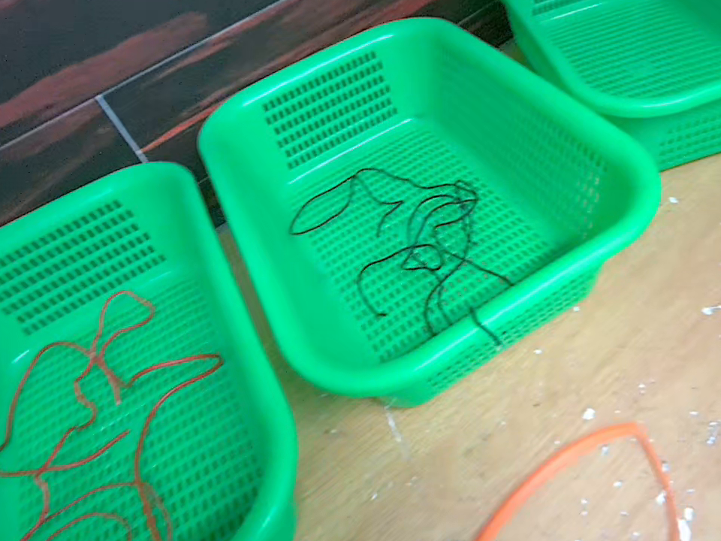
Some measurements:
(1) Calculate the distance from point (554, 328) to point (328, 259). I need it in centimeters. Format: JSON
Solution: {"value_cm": 21.3}
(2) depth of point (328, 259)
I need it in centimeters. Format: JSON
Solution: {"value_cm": 47.8}
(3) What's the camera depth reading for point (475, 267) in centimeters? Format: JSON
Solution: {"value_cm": 41.7}
